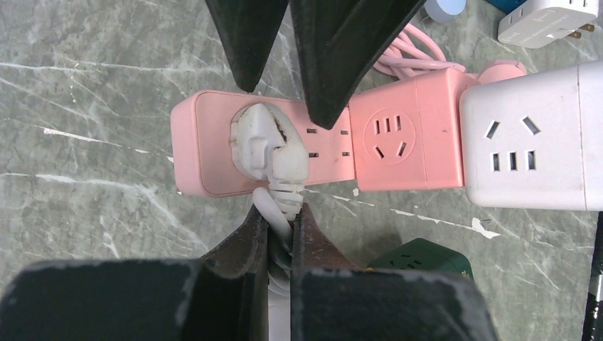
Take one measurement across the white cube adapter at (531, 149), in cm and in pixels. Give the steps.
Actual size ≈ 5.4 cm
Opposite edges: (531, 74), (531, 208)
Apparent size = 208 - 74 = 134 px
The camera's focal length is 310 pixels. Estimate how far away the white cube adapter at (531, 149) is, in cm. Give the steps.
Depth = focal length * actual size / apparent size = 310 * 5.4 / 134 = 12.5 cm
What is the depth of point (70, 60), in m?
0.277
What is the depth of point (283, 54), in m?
0.296
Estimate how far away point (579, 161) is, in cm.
11.0
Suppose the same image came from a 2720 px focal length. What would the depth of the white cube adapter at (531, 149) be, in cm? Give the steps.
Depth = focal length * actual size / apparent size = 2720 * 5.4 / 134 = 109.6 cm
